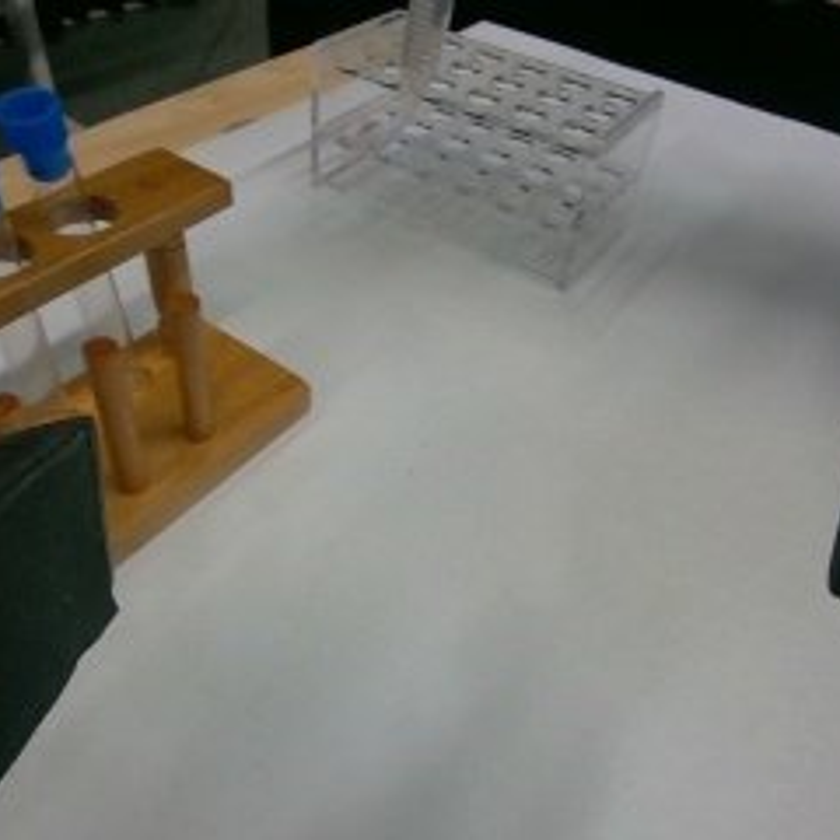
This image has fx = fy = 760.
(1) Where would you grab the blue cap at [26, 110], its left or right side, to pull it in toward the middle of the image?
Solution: right
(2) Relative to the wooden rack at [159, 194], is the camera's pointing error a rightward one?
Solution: yes
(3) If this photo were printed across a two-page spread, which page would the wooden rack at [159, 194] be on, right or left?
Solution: left
